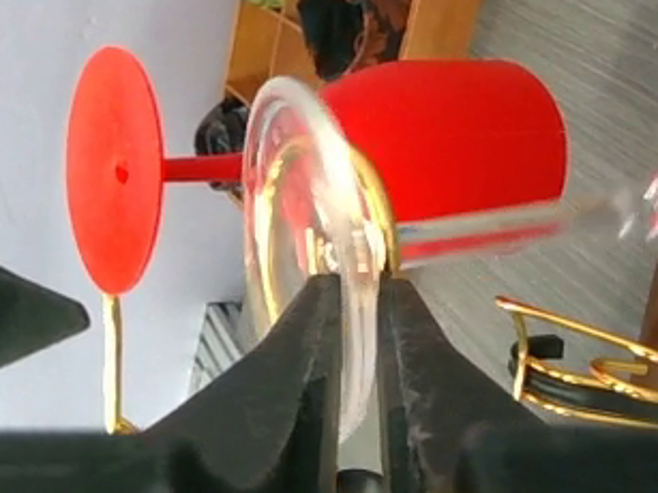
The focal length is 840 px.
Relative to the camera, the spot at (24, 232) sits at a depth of 30.7 inches.
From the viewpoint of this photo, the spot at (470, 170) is 12.2 inches away.
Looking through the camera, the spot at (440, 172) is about 12.0 inches away.
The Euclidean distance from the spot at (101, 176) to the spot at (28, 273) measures 22.7 inches.
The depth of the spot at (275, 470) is 2.4 inches.
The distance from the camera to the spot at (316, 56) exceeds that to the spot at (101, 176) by 11.3 inches.
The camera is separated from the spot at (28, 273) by 31.8 inches.
